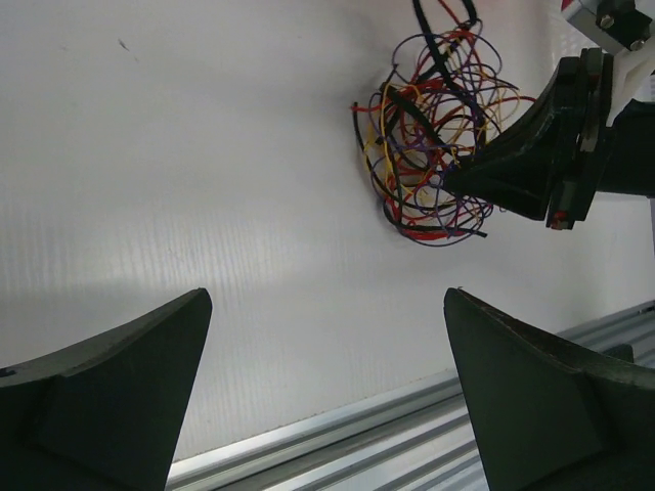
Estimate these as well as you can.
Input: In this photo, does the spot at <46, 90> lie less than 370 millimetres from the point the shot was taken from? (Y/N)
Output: Y
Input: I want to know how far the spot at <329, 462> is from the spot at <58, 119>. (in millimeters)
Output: ~303 millimetres
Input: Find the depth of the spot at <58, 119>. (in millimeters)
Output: ~229 millimetres
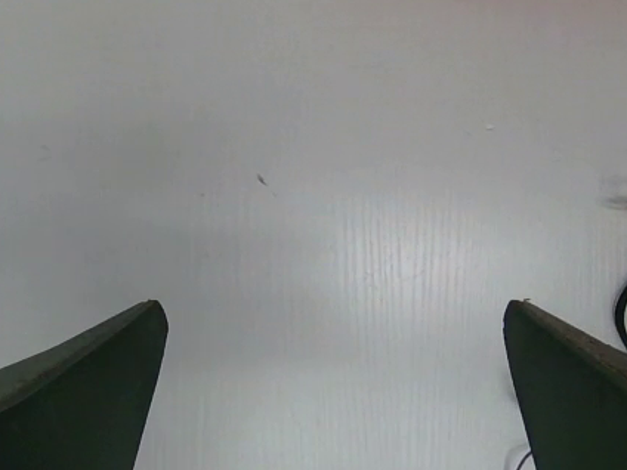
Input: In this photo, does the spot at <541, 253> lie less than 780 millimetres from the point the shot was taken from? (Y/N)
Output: Y
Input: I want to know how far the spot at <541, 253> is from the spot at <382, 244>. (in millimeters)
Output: ~98 millimetres
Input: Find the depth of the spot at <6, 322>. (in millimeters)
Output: ~312 millimetres
